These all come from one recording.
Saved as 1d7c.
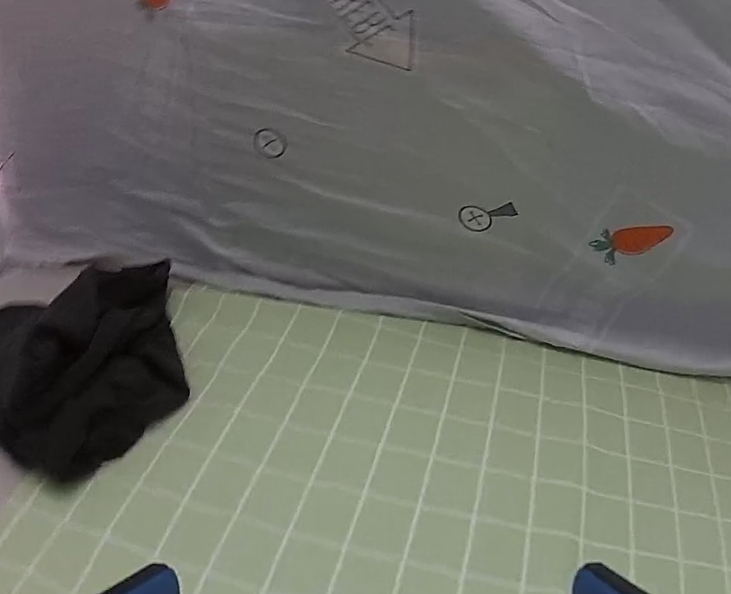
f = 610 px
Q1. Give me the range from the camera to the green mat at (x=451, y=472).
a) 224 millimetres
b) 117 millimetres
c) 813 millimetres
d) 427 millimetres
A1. d) 427 millimetres

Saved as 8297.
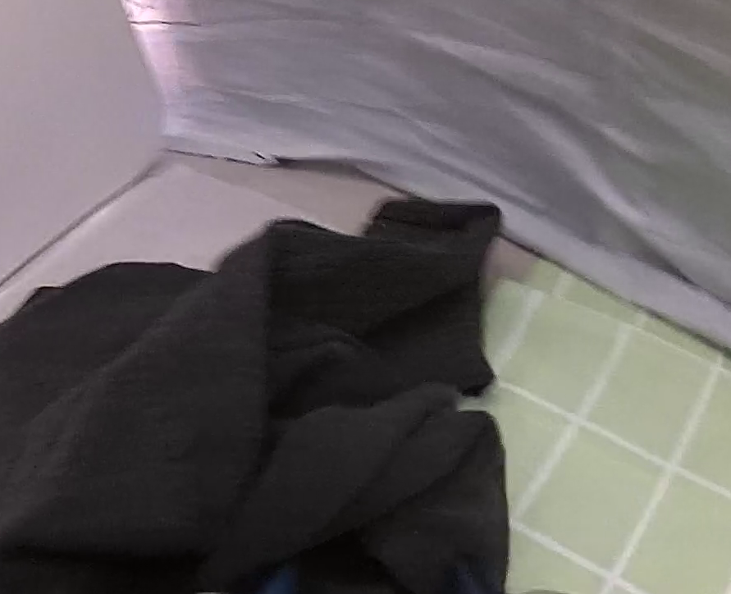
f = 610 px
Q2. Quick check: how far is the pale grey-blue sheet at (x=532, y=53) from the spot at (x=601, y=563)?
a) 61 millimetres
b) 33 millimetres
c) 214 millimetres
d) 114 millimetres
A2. c) 214 millimetres

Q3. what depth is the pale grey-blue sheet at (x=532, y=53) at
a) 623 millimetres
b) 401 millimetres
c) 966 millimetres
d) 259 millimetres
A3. d) 259 millimetres

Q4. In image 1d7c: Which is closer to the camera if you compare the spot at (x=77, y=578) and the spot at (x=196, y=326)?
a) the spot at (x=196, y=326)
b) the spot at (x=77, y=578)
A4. b) the spot at (x=77, y=578)

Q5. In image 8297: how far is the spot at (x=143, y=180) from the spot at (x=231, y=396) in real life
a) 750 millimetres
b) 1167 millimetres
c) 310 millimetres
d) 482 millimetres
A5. c) 310 millimetres

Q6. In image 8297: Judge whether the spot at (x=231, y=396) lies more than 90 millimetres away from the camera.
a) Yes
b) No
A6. a) Yes

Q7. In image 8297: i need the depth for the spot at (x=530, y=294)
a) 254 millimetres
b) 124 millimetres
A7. a) 254 millimetres

